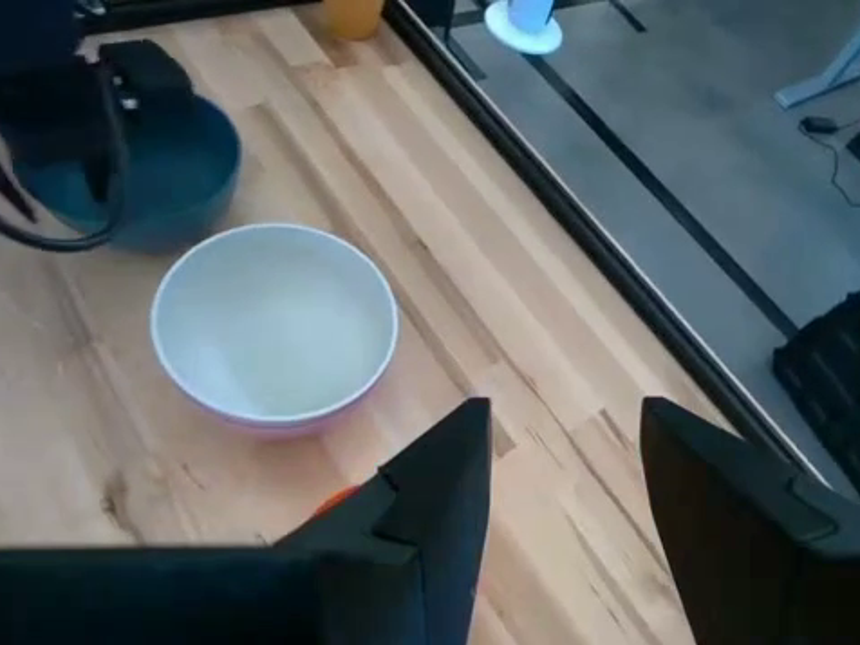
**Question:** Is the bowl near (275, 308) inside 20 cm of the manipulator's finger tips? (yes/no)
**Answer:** No

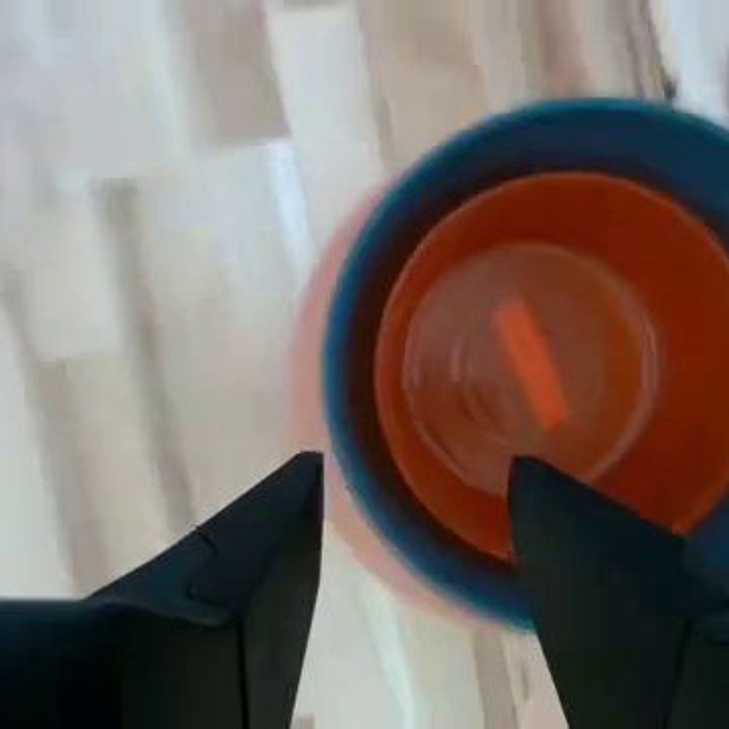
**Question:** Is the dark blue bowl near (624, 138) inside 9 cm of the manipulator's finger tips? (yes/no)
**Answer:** No

